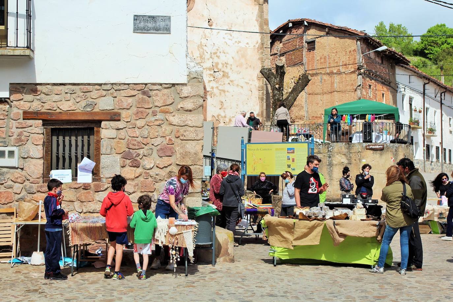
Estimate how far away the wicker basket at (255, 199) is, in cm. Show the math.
Opposite edges: (246, 198), (262, 199)
True size ≈ 34.0 cm
Apparent size = √((262 − 246)² + (199 − 198)²) = 16 px
Focal length ≈ 520 px
Depth = focal length × true size ÷ apparent size = 520 × 34.0 ÷ 16 = 1105.0 cm
